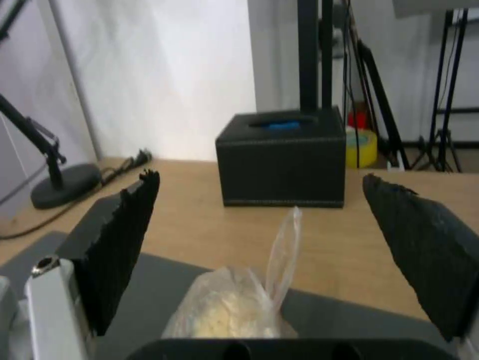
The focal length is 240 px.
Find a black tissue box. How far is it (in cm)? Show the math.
Location: (282, 158)
Edges: (217, 157), (345, 157)
Span in the image = 345 - 217 = 128 px
Physical span ≈ 19.8 cm
Depth = focal length · physical span / span in the image = 240 · 19.8 / 128 = 37.1 cm
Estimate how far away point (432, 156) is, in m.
1.827
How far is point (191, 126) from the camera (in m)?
0.604
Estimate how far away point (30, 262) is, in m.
0.402
